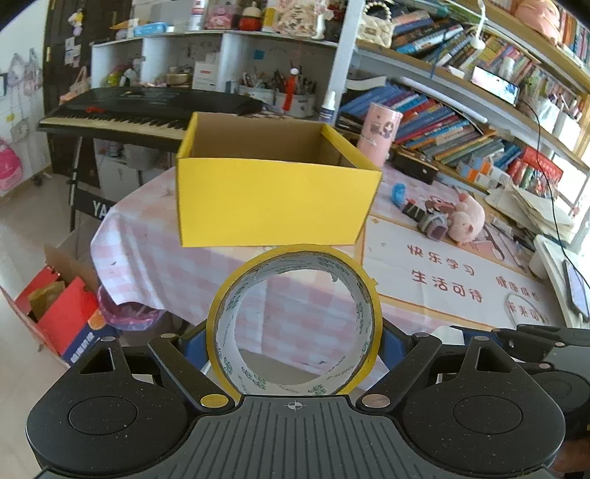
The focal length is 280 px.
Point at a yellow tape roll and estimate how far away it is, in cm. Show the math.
Pixel: (238, 380)
Edges: (206, 324), (381, 316)
Size in the image = √((381 − 206)² + (324 − 316)²) = 175 px
Real size ≈ 7.9 cm
Distance from the camera = focal length × real size ÷ size in the image = 280 × 7.9 ÷ 175 = 12.6 cm
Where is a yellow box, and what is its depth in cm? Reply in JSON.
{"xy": [257, 182], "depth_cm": 28.4}
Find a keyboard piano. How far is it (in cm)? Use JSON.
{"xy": [134, 115], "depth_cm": 67.0}
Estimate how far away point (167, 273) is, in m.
0.391
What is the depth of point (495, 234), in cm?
56.0
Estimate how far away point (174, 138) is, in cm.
57.4
